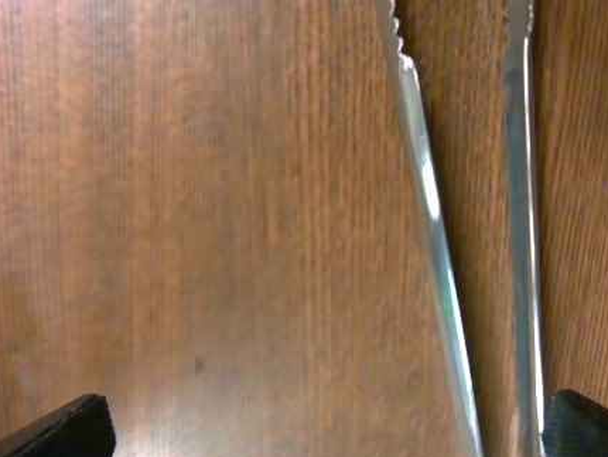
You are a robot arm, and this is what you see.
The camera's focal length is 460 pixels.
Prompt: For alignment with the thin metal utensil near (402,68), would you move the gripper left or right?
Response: Right.

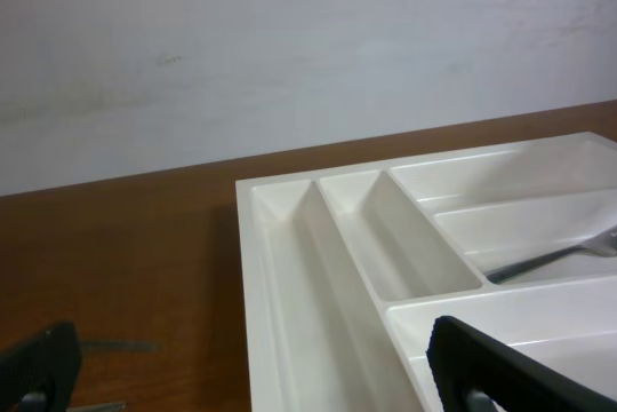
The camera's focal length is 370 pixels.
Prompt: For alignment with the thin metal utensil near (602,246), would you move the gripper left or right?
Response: Right.

